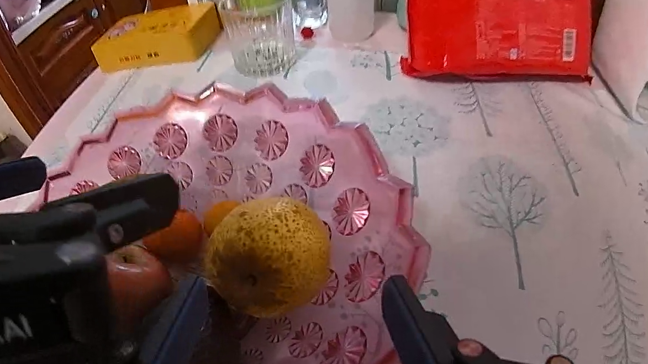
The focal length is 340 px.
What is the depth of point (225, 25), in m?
0.350
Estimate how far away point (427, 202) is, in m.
0.252
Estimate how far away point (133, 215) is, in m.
0.085
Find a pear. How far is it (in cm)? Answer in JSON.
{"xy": [268, 256], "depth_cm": 16.4}
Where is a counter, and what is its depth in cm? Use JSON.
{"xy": [541, 198], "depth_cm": 24.0}
